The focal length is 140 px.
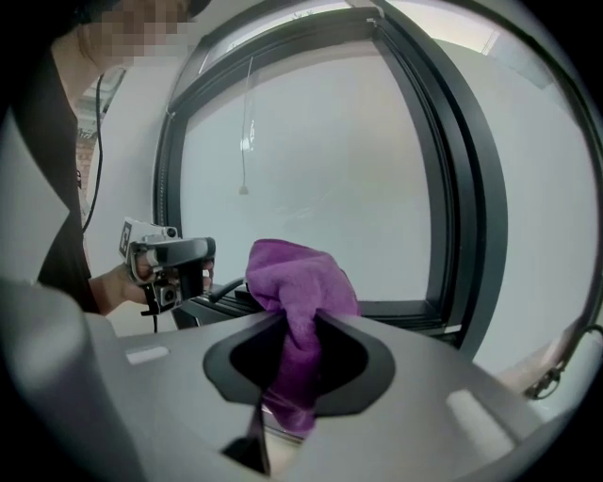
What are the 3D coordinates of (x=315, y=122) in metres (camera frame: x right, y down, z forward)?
(0.033, -0.300, 0.305)

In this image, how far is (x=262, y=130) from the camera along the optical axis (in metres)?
0.350

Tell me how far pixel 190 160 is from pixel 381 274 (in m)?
0.785

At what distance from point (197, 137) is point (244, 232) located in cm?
47.5

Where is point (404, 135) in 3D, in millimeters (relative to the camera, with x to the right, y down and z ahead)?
(237, -243, 243)

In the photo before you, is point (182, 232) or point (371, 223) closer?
point (371, 223)

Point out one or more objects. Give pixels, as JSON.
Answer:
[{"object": "bottom rail", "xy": [407, 310]}, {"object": "cloth", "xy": [298, 280]}]

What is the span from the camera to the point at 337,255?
0.334 meters

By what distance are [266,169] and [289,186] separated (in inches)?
3.56

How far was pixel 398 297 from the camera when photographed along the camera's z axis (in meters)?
0.295

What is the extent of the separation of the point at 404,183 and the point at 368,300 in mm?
290

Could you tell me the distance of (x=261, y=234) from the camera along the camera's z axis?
0.395 meters

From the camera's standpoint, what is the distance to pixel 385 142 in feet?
0.860

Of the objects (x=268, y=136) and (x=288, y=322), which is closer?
(x=288, y=322)

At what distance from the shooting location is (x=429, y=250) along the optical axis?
0.262m

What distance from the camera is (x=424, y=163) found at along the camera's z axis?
23.8 centimetres

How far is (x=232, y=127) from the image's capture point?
0.377 metres

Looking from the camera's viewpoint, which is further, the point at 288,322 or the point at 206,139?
the point at 206,139
